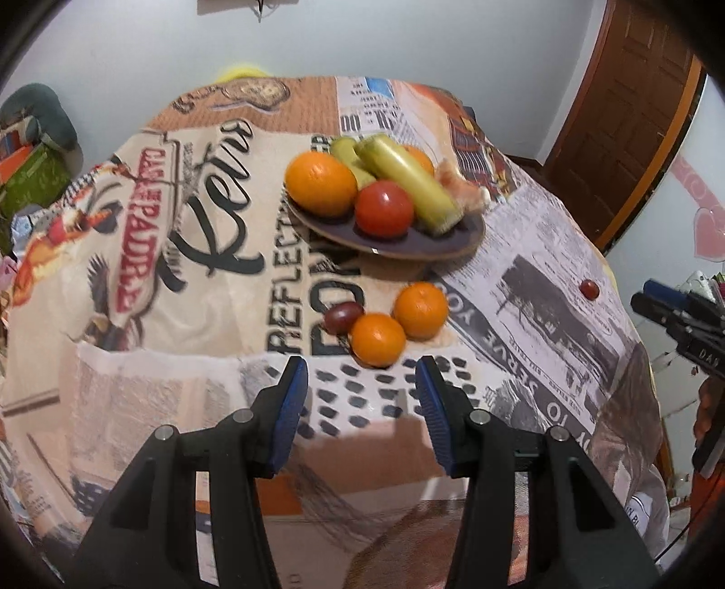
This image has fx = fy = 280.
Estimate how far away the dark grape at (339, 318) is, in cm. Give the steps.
True size ~ 2.7 cm
Edges: (328, 333), (353, 301)
Size in the image = sqrt((353 - 328)**2 + (333 - 301)**2) = 41 px
Depth = focal length * true size / size in the image = 280 * 2.7 / 41 = 18.4 cm
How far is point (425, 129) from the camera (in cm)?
38.2
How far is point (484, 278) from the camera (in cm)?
22.9
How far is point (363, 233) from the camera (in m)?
0.229
